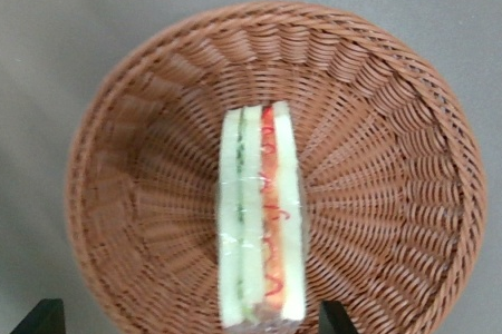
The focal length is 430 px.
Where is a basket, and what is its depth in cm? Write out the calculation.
Pixel: (392, 167)
Edge pixels: (86, 282), (461, 110)
Size in the image = √((461 - 86)² + (282 - 110)²) = 413 px
Physical size ≈ 29.0 cm
Distance = focal length · physical size / size in the image = 430 · 29.0 / 413 = 30.2 cm
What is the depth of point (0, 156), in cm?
37.1
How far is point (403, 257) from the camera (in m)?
0.338
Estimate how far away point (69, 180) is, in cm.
31.2
